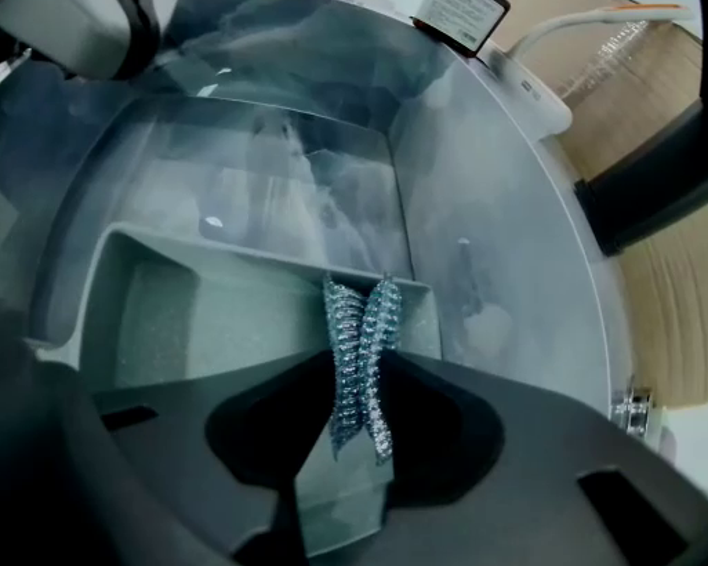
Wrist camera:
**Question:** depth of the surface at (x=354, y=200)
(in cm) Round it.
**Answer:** Approximately 19 centimeters.

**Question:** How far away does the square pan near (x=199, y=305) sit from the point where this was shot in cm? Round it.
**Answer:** Approximately 11 centimeters.

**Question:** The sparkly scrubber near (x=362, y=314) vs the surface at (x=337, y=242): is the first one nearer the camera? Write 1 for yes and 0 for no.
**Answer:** 1

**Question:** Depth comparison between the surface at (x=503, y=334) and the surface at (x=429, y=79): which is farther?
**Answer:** The surface at (x=429, y=79).

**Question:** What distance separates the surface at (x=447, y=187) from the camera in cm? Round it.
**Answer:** Approximately 13 centimeters.

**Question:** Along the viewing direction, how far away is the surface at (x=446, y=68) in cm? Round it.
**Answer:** Approximately 11 centimeters.

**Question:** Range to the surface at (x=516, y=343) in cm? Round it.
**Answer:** Approximately 9 centimeters.

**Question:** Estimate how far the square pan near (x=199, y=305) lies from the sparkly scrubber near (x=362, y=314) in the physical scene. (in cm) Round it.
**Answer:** Approximately 10 centimeters.

